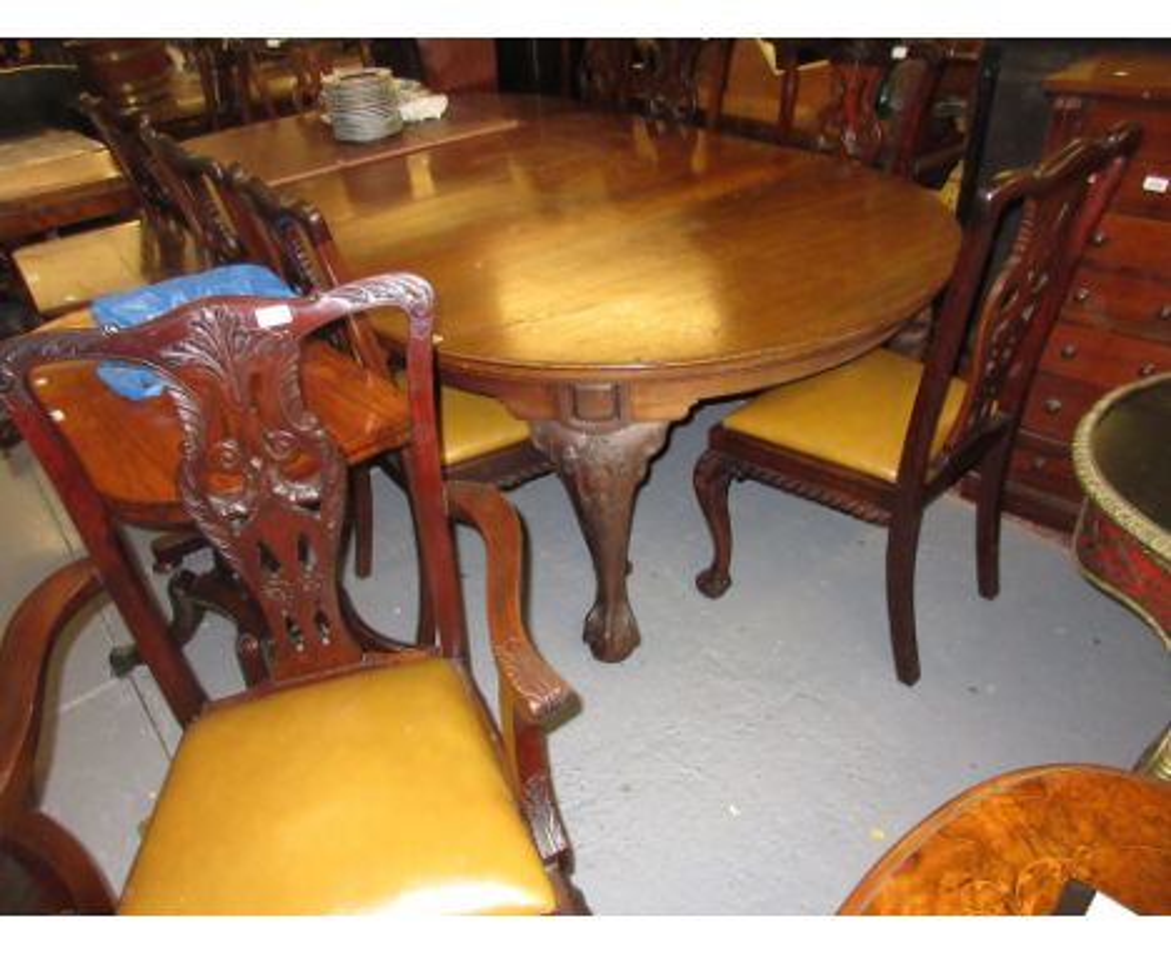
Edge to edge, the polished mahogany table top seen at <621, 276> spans 3.3 ft.
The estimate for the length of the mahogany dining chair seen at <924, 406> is 3.9 ft.
